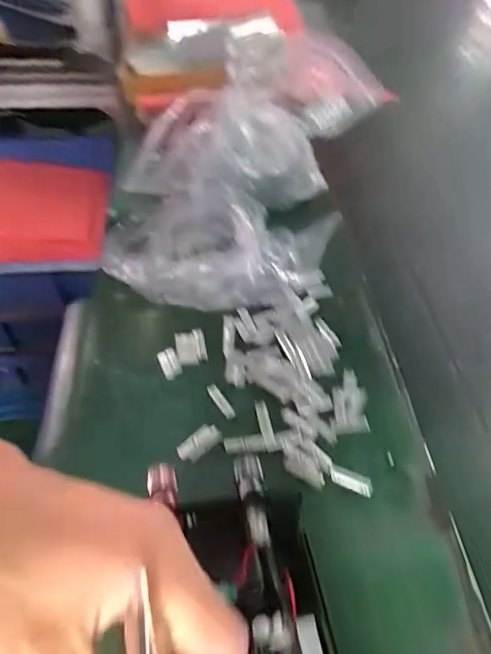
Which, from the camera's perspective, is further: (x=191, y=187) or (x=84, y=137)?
(x=84, y=137)

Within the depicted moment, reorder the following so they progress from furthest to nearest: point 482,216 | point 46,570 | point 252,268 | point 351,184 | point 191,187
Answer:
point 482,216, point 351,184, point 191,187, point 252,268, point 46,570

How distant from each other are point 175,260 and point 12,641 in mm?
346

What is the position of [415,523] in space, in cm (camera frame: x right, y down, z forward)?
(11.8, 13.6, 31.4)

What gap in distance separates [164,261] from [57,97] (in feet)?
1.75

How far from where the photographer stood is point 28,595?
0.15m

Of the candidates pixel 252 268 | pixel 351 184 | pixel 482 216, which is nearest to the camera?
pixel 252 268

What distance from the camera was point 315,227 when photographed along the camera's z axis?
45.5cm

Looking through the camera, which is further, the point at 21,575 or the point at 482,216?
the point at 482,216

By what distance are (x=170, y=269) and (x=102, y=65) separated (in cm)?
51.7

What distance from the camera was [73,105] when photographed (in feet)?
2.62

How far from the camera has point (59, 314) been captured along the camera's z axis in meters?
0.71

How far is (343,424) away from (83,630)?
25.1 cm

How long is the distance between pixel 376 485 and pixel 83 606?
236mm

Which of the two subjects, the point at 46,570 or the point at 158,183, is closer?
the point at 46,570

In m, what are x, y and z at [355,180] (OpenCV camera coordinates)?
(0.152, -0.203, 0.628)

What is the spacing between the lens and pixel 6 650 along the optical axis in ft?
0.50

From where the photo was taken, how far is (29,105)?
0.79m

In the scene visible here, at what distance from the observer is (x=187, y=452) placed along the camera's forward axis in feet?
1.14

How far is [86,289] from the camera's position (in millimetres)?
685

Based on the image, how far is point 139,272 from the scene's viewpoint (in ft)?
1.48

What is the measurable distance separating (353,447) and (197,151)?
384 mm

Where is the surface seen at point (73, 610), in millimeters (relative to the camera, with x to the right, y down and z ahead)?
(-58, 95, 153)
